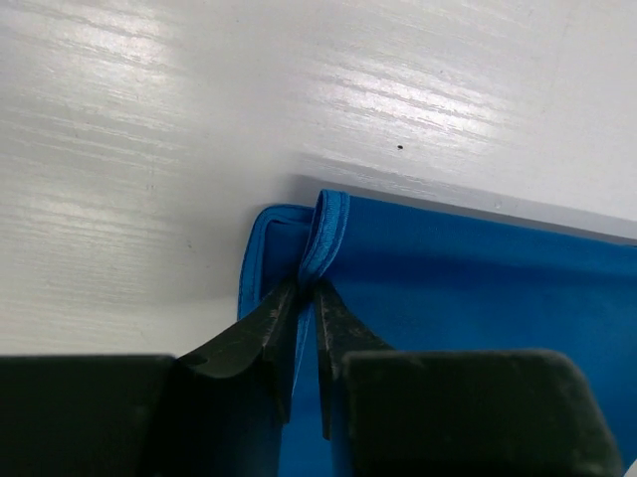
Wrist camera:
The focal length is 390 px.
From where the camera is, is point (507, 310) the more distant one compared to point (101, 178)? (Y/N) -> Y
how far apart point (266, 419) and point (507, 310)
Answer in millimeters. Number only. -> 138
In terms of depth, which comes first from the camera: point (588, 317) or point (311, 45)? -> point (311, 45)
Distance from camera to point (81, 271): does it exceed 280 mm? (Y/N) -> N
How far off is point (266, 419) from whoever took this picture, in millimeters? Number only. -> 78
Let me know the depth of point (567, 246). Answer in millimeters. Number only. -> 166
